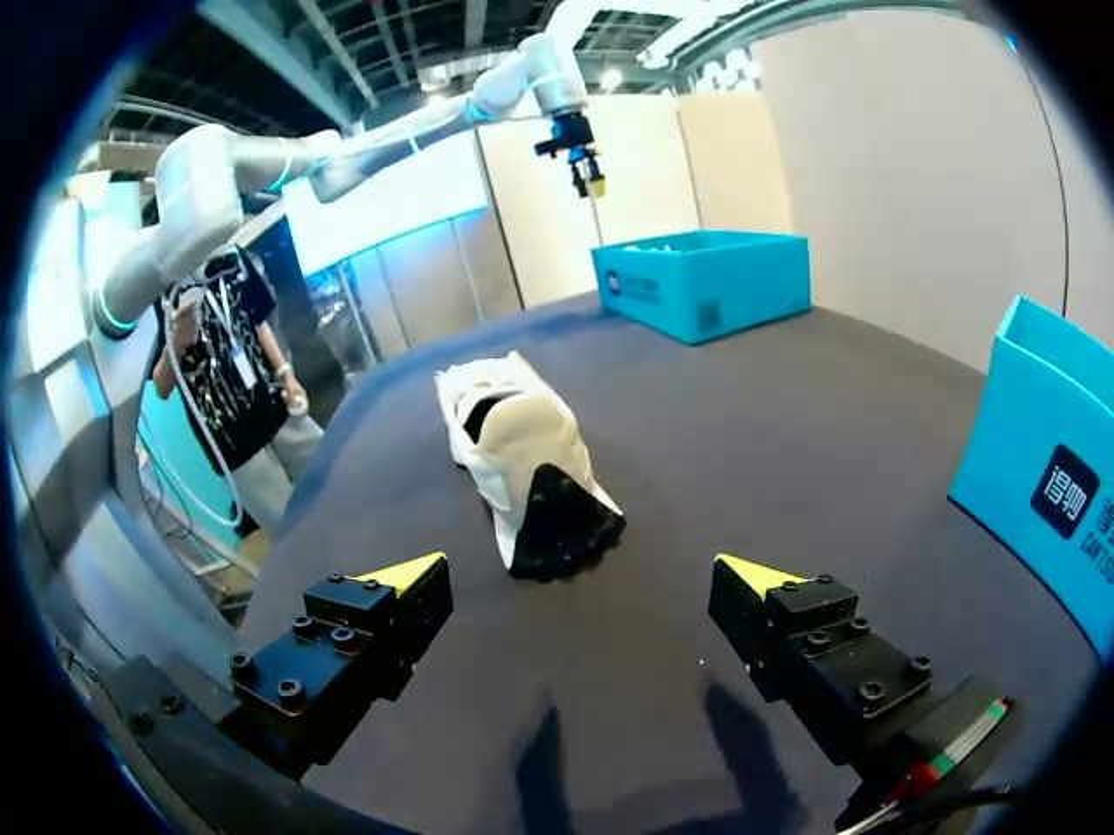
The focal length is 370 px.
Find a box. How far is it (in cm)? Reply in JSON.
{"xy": [698, 286], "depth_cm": 48.0}
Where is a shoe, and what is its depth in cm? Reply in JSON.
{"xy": [512, 427], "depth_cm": 20.2}
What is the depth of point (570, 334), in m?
0.685
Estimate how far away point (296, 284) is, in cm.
165.4
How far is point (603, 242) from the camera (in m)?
2.164
